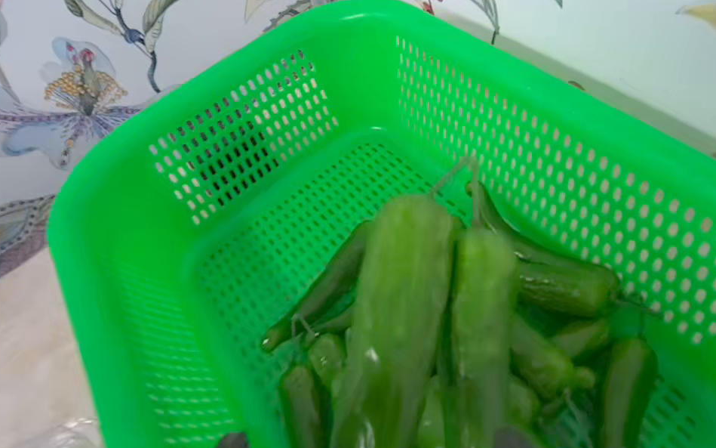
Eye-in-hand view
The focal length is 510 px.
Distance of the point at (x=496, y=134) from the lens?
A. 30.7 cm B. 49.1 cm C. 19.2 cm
A
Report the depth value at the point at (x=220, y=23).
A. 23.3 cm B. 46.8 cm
B
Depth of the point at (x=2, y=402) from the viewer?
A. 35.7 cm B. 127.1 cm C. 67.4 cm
A
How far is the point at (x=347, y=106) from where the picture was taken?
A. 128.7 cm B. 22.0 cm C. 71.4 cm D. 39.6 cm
D
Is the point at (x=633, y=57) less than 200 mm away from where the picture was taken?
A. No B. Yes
A
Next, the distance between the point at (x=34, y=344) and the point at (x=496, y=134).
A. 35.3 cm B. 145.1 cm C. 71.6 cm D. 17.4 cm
A
